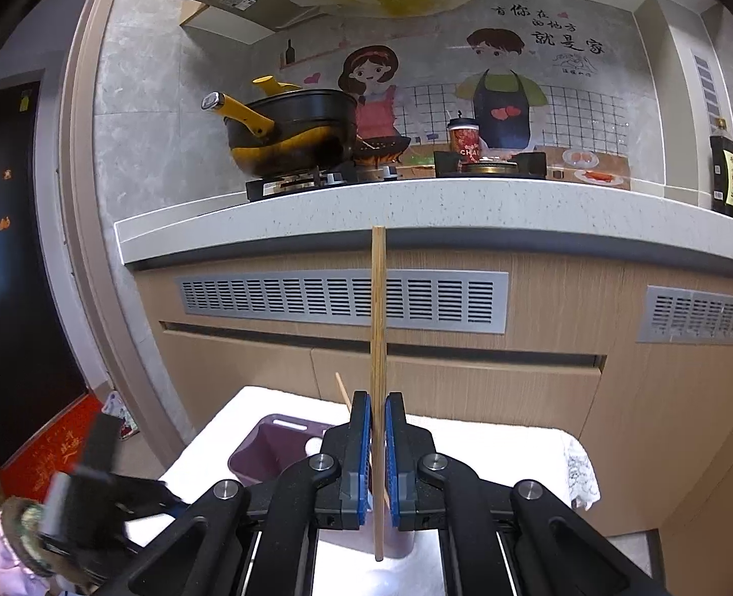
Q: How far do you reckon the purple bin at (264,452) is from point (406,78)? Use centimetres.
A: about 96.7cm
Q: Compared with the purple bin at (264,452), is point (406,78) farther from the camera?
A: yep
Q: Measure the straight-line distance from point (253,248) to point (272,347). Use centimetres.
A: about 17.2cm
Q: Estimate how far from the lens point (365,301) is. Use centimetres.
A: about 41.3cm
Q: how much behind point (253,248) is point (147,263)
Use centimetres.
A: about 13.1cm
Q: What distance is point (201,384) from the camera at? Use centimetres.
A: about 64.9cm
